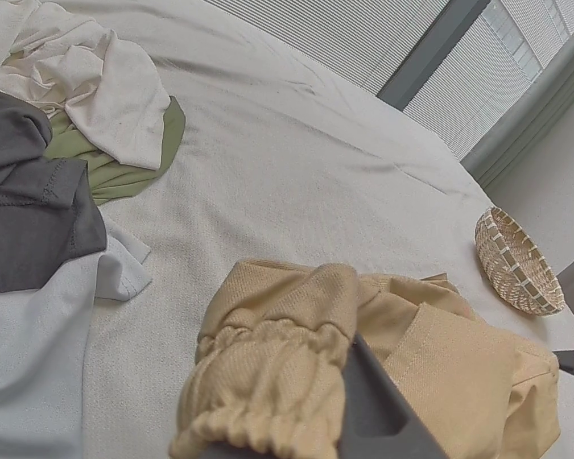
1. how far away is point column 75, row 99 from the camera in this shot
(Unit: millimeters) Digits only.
216
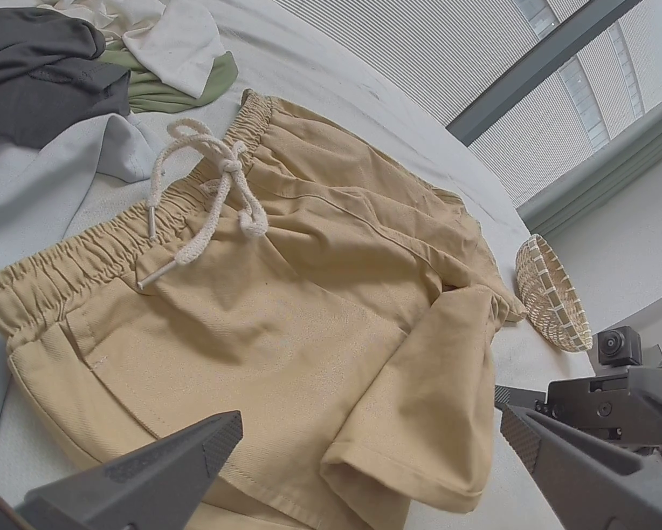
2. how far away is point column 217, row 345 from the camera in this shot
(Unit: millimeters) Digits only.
140
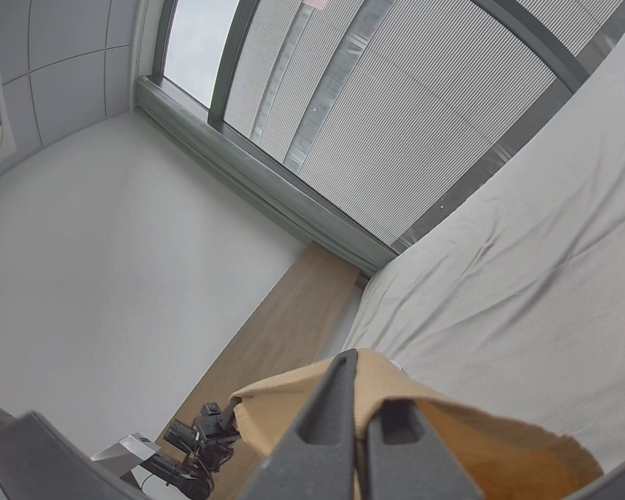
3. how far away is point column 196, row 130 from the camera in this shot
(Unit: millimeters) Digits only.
1489
